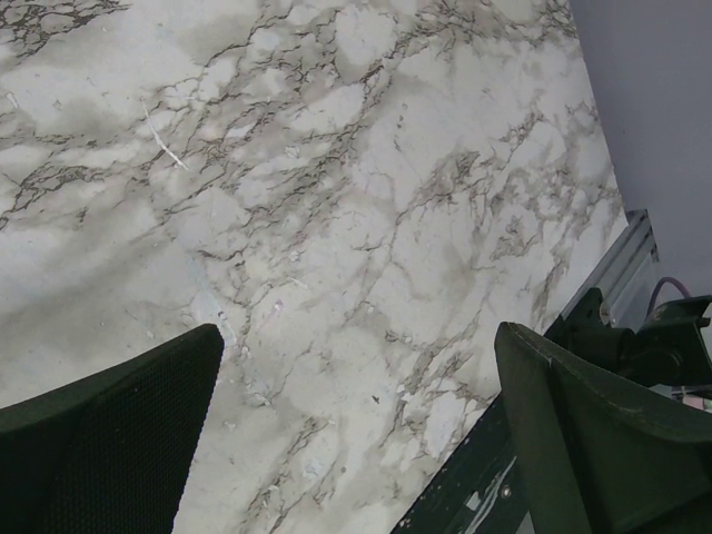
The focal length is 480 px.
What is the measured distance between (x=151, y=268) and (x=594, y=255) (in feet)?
1.76

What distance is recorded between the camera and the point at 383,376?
14.06 inches

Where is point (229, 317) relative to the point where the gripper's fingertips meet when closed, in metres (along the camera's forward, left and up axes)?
(0.135, 0.074, -0.009)

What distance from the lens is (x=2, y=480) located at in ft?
0.21

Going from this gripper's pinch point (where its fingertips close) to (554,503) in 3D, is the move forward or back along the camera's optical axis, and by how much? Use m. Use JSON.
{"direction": "back", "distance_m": 0.047}

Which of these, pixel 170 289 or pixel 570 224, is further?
pixel 570 224

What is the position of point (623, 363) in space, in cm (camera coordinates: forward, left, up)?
(46.5, -26.8, -9.6)

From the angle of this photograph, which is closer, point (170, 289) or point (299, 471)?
point (170, 289)

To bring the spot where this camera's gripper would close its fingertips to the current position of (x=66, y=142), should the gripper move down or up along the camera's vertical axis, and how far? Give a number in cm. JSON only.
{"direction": "up", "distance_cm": 8.0}

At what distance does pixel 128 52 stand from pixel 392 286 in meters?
0.22

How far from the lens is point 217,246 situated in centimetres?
28.3

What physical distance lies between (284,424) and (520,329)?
209mm

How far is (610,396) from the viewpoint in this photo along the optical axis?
8.5 cm

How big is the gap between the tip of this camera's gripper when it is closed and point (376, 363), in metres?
0.21

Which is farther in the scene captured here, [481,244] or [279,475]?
[481,244]

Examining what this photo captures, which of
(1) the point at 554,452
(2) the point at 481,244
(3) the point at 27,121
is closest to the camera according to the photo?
(1) the point at 554,452

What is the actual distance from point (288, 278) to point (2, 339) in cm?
14.8

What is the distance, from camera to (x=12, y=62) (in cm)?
22.6

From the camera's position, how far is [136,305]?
0.828 ft

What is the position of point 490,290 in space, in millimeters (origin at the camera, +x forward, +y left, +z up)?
(450, -127, -23)

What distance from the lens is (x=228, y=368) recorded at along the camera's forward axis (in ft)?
0.92

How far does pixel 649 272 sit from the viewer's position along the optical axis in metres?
0.71

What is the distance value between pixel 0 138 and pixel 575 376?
251 mm

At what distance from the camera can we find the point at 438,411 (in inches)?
15.48

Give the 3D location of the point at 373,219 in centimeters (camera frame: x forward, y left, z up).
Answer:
(36.1, -1.3, 3.5)

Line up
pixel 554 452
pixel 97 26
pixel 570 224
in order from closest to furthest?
pixel 554 452, pixel 97 26, pixel 570 224

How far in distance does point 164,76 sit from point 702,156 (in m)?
0.67
